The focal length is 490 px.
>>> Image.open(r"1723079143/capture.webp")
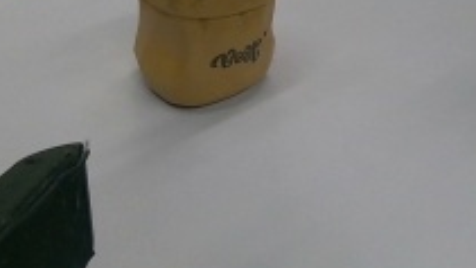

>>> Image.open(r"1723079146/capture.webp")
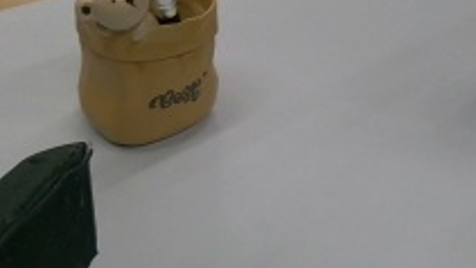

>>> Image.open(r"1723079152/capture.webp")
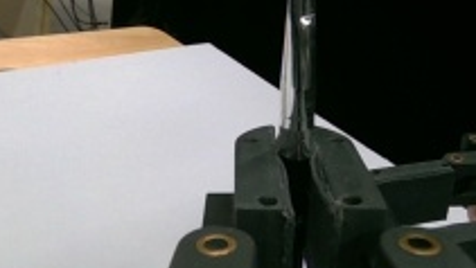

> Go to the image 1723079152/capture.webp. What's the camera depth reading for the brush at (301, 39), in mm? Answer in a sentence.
From where the picture was taken, the brush at (301, 39) is about 89 millimetres away.
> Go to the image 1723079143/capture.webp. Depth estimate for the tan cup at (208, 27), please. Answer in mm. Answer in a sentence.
The range from the camera to the tan cup at (208, 27) is 257 millimetres.
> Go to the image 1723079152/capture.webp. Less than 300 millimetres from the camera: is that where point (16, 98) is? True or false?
False.
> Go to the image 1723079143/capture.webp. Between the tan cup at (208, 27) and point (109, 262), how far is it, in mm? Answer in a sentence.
The estimated distance from the tan cup at (208, 27) to point (109, 262) is 127 millimetres.
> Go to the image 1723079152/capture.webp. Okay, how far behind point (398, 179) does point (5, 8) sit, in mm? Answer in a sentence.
Seen from the camera, point (5, 8) lies further off than point (398, 179) by about 1569 millimetres.
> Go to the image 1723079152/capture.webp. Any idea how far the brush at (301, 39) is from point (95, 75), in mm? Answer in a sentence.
The distance separating the brush at (301, 39) and point (95, 75) is roughly 424 millimetres.
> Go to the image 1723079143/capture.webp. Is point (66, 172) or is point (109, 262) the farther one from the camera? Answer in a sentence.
Of point (66, 172) and point (109, 262), the camera is farther from point (109, 262).
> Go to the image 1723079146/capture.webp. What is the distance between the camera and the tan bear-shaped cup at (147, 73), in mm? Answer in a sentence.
Measured from the camera, the tan bear-shaped cup at (147, 73) is 261 millimetres away.
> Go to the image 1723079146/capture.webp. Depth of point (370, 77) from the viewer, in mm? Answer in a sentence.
The distance from the camera to point (370, 77) comes out to 367 millimetres.
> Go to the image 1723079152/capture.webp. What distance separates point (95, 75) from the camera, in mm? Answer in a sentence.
Point (95, 75) is at a depth of 483 millimetres.
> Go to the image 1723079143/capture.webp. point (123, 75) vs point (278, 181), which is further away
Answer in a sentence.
Of point (123, 75) and point (278, 181), the more distant from the viewpoint is point (123, 75).
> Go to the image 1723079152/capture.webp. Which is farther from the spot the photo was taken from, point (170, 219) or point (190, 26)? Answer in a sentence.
Between point (190, 26) and point (170, 219), the one that lies farther from the camera is point (190, 26).
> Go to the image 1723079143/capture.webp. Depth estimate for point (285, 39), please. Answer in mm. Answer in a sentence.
Point (285, 39) has a depth from the camera of 353 millimetres.
